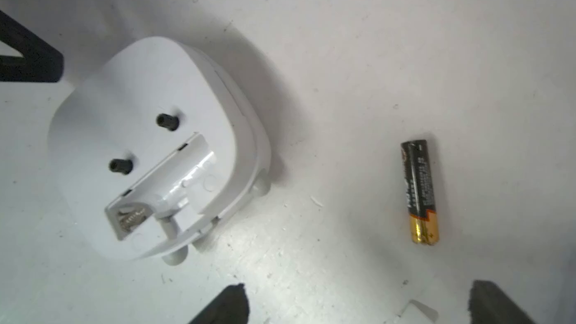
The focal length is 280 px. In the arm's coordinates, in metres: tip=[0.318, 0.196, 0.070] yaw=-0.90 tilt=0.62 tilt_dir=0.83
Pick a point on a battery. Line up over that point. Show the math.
Battery: at (420, 192)
Going straight down, the gripper lands at: (350, 246)
Offset right in the picture ≈ 0.035 m
Offset up in the picture ≈ 0.028 m
Picture right, in the arm's axes = (cos(yaw), sin(yaw)) = (cos(-0.90), sin(-0.90)) = (0.622, -0.783)
Picture up, in the arm's axes = (-sin(yaw), cos(yaw)) = (0.783, 0.622)
Move = offset right * picture right + offset up * picture up = 0.035 * (0.622, -0.783) + 0.028 * (0.783, 0.622) = (0.044, -0.010) m
Goal = tip + move = (0.318, 0.196) + (0.044, -0.010) = (0.362, 0.186) m
Length of the move = sqrt(0.044^2 + (-0.010)^2) = 0.045 m
Lined up already (within 0.02 m)? 0.045 >= 0.02, so no
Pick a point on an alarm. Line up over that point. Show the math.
Alarm: at (148, 149)
Going straight down, the gripper lands at: (350, 246)
Offset right in the picture ≈ -0.094 m
Offset up in the picture ≈ 0.045 m
Picture right, in the arm's axes = (cos(yaw), sin(yaw)) = (cos(-0.90), sin(-0.90)) = (0.622, -0.783)
Picture up, in the arm's axes = (-sin(yaw), cos(yaw)) = (0.783, 0.622)
Move = offset right * picture right + offset up * picture up = -0.094 * (0.622, -0.783) + 0.045 * (0.783, 0.622) = (-0.023, 0.102) m
Goal = tip + move = (0.318, 0.196) + (-0.023, 0.102) = (0.295, 0.298) m
Length of the move = sqrt((-0.023)^2 + 0.102^2) = 0.105 m
Lined up already (within 0.02 m)? 0.105 >= 0.02, so no
